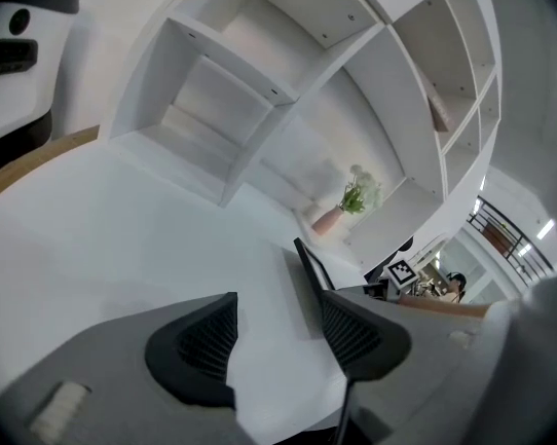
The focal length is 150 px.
[INFO] estimated 3D distance, the surface at column 363, row 207 to the surface at column 182, row 277: 561 millimetres
[INFO] estimated 3D distance, the surface at column 297, row 188 to the surface at column 313, row 128: 228 millimetres
[INFO] estimated 3D distance, the surface at column 185, row 113 to the surface at column 331, row 271: 663 millimetres
[INFO] greater camera distance (the surface at column 297, row 188, the surface at column 185, row 113): The surface at column 297, row 188
[INFO] farthest of the surface at column 331, row 271 and the surface at column 182, row 277: The surface at column 331, row 271
